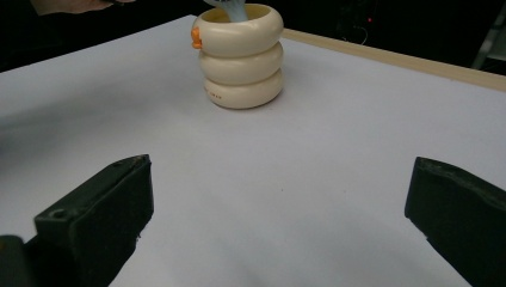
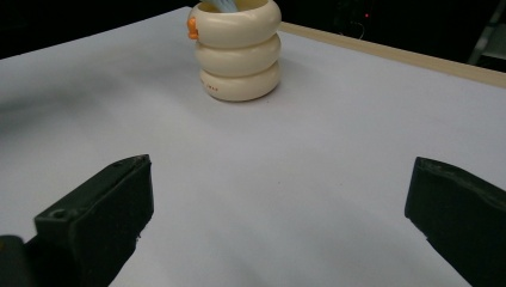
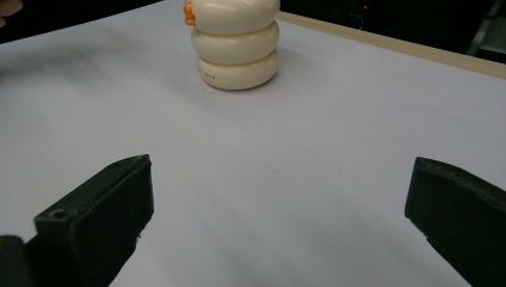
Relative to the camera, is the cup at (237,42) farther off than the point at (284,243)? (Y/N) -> Y
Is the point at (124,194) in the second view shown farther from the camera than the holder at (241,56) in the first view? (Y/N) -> N
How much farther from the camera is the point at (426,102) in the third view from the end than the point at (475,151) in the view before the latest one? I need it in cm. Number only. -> 6.9
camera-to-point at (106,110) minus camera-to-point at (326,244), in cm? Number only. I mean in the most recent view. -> 12.9
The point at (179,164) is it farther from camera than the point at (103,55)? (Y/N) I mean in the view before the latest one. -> N
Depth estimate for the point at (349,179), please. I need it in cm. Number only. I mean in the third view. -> 20.6
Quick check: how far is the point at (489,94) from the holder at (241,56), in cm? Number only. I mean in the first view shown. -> 29.0
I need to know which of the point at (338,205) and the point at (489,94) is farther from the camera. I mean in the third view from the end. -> point at (489,94)
